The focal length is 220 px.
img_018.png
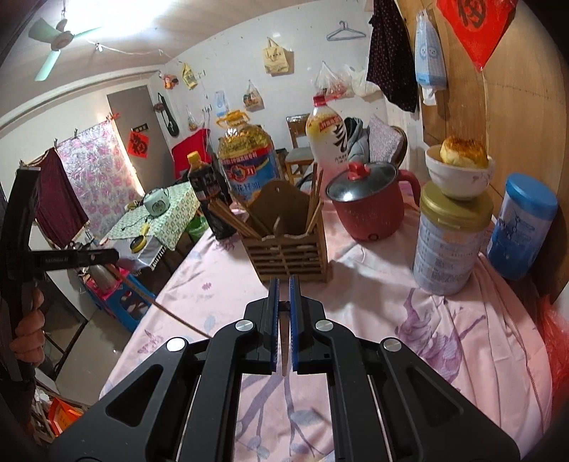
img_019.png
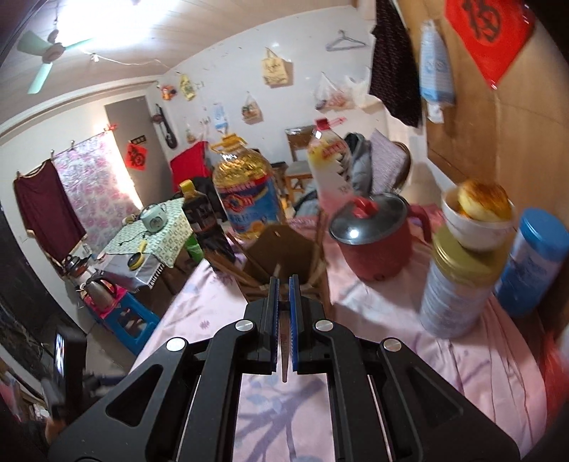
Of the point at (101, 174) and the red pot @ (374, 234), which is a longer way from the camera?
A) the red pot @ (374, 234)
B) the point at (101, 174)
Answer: B) the point at (101, 174)
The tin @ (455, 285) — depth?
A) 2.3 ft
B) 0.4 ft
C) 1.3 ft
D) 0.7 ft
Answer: D) 0.7 ft
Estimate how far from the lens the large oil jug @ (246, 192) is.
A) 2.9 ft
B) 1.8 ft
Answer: B) 1.8 ft
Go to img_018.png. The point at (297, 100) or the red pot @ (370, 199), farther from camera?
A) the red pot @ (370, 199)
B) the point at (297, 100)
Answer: B) the point at (297, 100)
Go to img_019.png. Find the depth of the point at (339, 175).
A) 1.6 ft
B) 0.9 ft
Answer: A) 1.6 ft
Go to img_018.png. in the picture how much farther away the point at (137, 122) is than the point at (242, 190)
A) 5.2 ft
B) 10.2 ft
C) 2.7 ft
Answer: A) 5.2 ft
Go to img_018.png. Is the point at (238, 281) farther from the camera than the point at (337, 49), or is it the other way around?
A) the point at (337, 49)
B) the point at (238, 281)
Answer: A) the point at (337, 49)
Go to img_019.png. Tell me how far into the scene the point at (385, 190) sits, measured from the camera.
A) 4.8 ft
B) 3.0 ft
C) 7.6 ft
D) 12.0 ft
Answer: B) 3.0 ft
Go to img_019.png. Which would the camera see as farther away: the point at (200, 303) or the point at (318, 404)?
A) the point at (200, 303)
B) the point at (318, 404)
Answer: A) the point at (200, 303)
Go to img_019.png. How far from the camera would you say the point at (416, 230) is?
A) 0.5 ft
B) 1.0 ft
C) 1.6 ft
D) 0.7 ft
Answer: C) 1.6 ft
